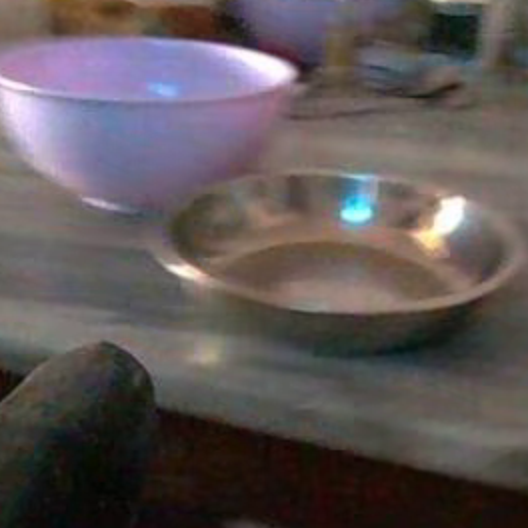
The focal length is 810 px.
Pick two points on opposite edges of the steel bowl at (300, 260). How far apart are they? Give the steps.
Actual size ≈ 12.8 cm
Opposite edges: (156, 253), (514, 272)
Apparent size = √((514 - 156)² + (272 - 253)²) = 359 px
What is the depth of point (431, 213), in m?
0.358
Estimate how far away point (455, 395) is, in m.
0.279
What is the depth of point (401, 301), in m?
0.328
